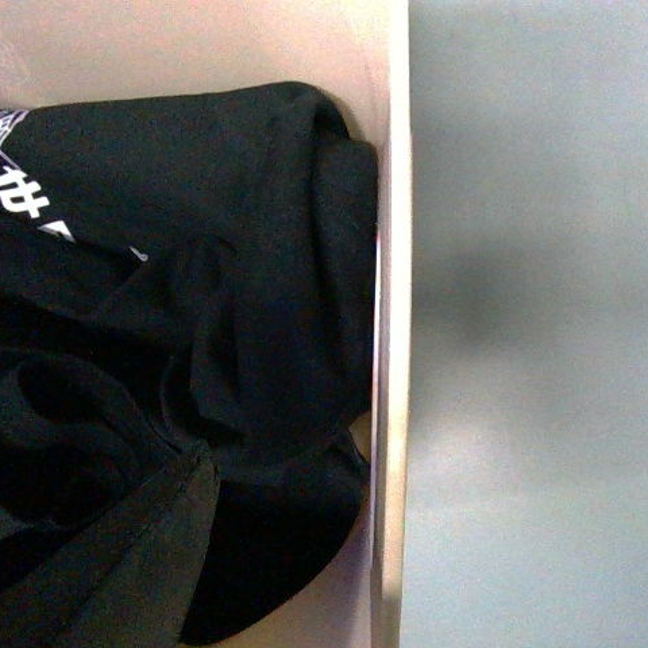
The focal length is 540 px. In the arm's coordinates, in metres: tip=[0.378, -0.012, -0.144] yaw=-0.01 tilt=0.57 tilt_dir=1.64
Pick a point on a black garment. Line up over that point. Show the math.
Black garment: at (201, 277)
Going straight down, the gripper lands at: (411, 383)
Error right in the image ≈ -0.103 m
Error up in the image ≈ 0.053 m
Image right, in the arm's axes = (cos(yaw), sin(yaw)) = (cos(-0.01), sin(-0.01)) = (1.000, -0.010)
Image up, in the arm's axes = (-sin(yaw), cos(yaw)) = (0.010, 1.000)
Move = error right * image right + error up * image up = -0.103 * (1.000, -0.010) + 0.053 * (0.010, 1.000) = (-0.102, 0.054) m
Goal = tip + move = (0.378, -0.012) + (-0.102, 0.054) = (0.276, 0.042) m
Length of the move = sqrt((-0.102)^2 + 0.054^2) = 0.115 m
Lined up to begin with (within 0.02 m)? 0.115 >= 0.02, so no
